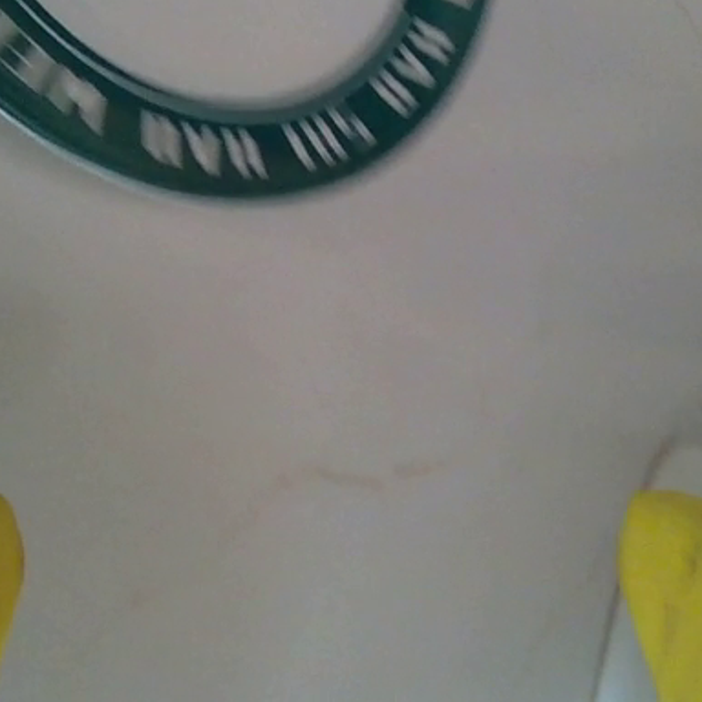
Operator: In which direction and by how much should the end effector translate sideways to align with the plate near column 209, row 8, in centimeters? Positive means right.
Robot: -2.6
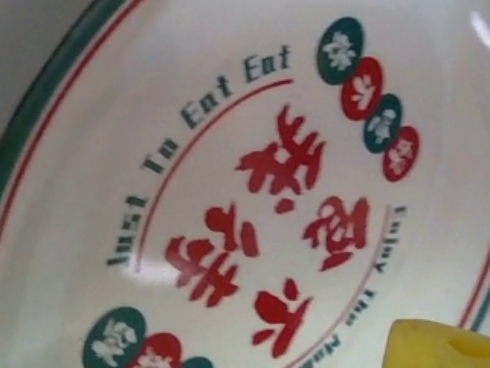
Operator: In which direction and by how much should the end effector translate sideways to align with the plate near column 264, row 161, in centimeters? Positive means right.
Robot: 2.2
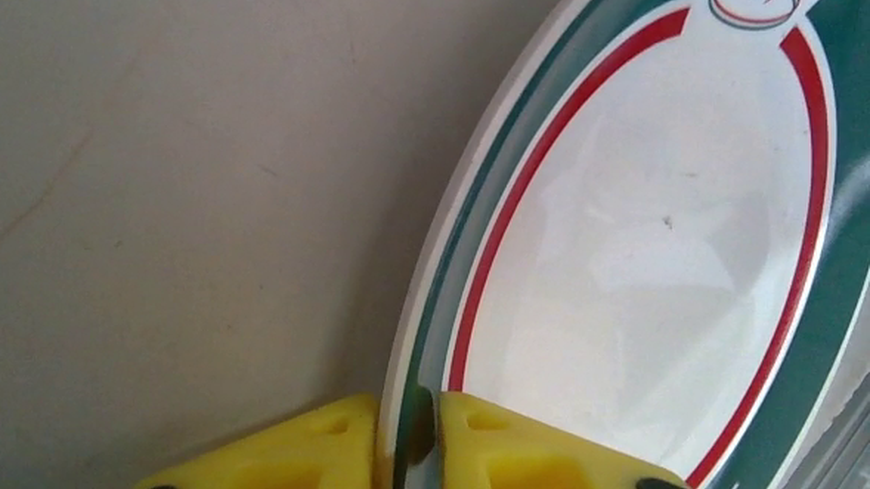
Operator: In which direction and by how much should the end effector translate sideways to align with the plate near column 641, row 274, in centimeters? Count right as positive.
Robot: 5.4
